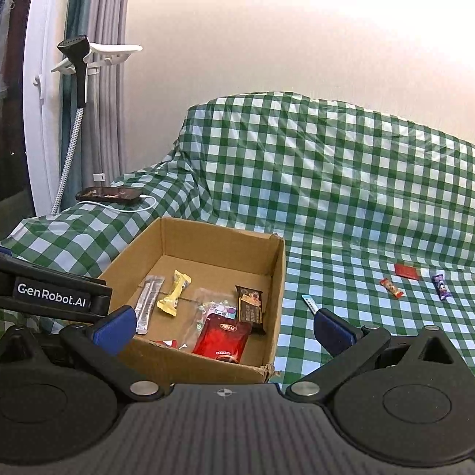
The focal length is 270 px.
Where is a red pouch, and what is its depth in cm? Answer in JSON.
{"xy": [223, 338], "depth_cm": 41.5}
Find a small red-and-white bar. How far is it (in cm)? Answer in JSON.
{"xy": [391, 288], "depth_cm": 60.1}
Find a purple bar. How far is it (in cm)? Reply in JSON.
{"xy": [442, 287], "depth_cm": 57.6}
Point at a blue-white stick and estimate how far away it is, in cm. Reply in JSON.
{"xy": [310, 303], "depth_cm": 56.8}
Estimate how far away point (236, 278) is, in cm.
59.4
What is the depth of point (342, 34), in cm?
67.0
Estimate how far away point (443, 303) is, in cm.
55.0
